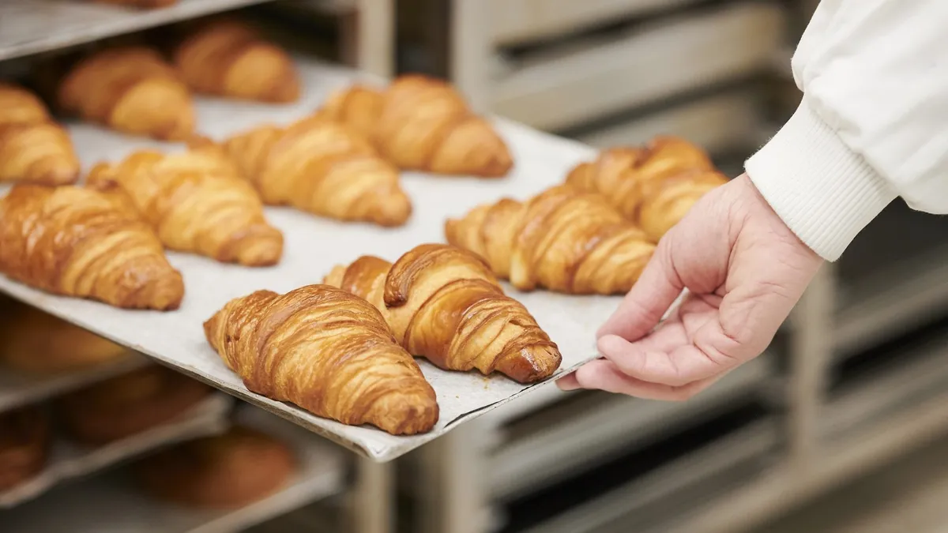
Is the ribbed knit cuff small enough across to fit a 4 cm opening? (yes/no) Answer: no
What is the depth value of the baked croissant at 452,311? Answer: 94.5 cm
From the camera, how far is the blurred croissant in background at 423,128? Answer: 118.1 cm
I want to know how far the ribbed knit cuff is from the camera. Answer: 95.7 cm
